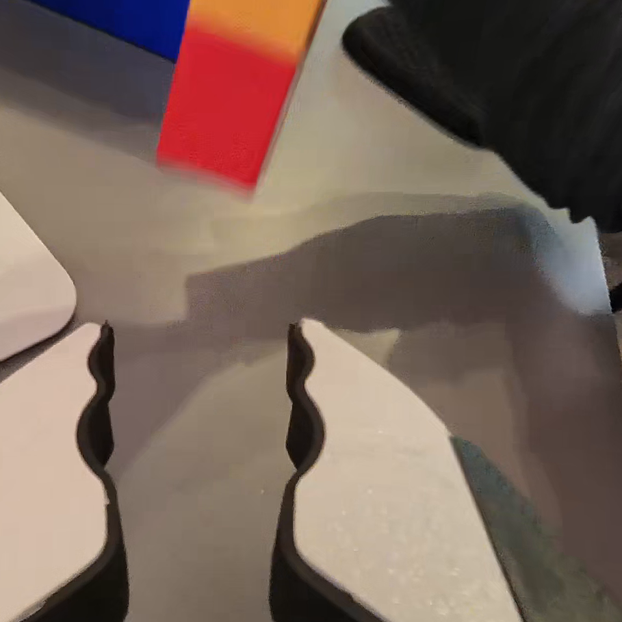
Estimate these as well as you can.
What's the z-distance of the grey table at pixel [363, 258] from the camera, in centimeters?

40

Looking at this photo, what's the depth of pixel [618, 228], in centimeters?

45

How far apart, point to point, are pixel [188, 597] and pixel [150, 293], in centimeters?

16

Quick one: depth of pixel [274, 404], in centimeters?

29

